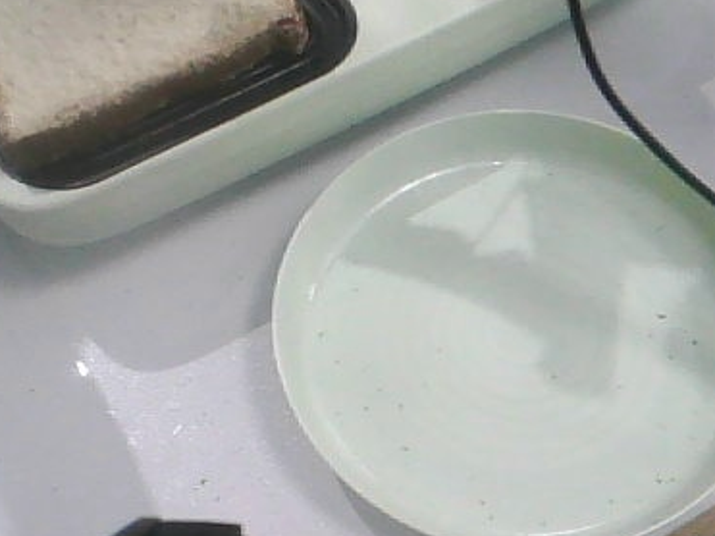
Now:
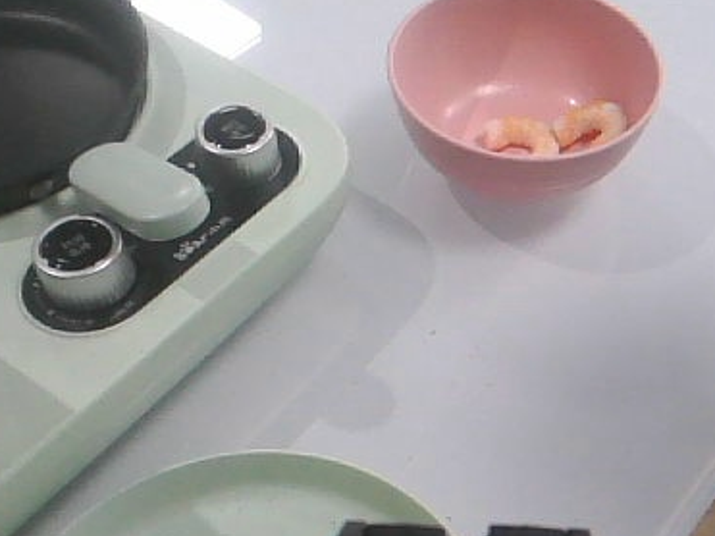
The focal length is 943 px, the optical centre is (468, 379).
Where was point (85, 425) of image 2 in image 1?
[448, 38]
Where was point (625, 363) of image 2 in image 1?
out of view
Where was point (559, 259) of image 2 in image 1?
out of view
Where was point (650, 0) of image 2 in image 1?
out of view
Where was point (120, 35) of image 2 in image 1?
out of view
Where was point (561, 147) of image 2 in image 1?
out of view
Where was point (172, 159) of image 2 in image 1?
out of view
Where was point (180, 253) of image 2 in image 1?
out of view
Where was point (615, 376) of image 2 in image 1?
out of view
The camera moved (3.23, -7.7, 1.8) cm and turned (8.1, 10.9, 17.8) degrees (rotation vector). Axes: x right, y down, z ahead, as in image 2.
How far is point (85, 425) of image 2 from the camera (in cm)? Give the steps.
In image 1: (448, 38)
Lens distortion: small
Without the rotation = (448, 38) rotated by (-8.1, -10.9, -17.8) degrees = (189, 222)
Shift in y = 222 - 425 = -203 px
Pixels from centre = 222 - 379 = -157 px
Depth = (focal length * move down - pixels from centre * move ahead) / shift = (943 * (-7.7) - (-157) * 1.8) / (-203) = (-7261.1 - (-282.6)) / (-203) = -6978.5 / (-203) = 34.4 cm
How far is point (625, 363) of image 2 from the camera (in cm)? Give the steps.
In image 1: out of view, so can't triangulate
Depth ~ 43.9 cm
